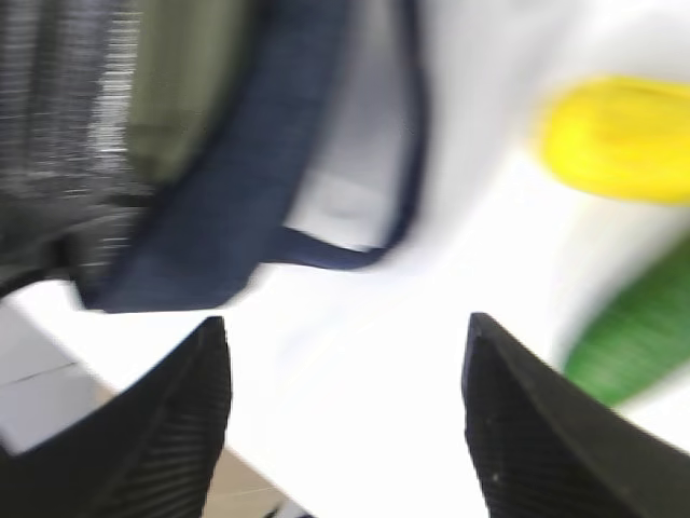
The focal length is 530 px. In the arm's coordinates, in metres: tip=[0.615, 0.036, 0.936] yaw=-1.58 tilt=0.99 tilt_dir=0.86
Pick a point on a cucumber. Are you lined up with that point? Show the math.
Cucumber: pixel (636, 325)
Where the gripper would land if it went straight down: (618, 332)
Offset right in the picture ≈ 0.008 m
Offset up in the picture ≈ 0.003 m
Picture right, in the arm's axes = (cos(yaw), sin(yaw)) = (cos(-1.58), sin(-1.58)) = (-0.009, -1.000)
Picture up, in the arm's axes = (-sin(yaw), cos(yaw)) = (1.000, -0.009)
Move = offset right · picture right + offset up · picture up = 0.008 · (-0.009, -1.000) + 0.003 · (1.000, -0.009) = (0.003, -0.008) m
Goal = tip + move = (0.615, 0.036) + (0.003, -0.008) = (0.618, 0.028) m
Length of the move = √(0.003² + (-0.008)²) = 0.009 m
Lined up (within 0.02 m)? 0.009 < 0.02, so yes
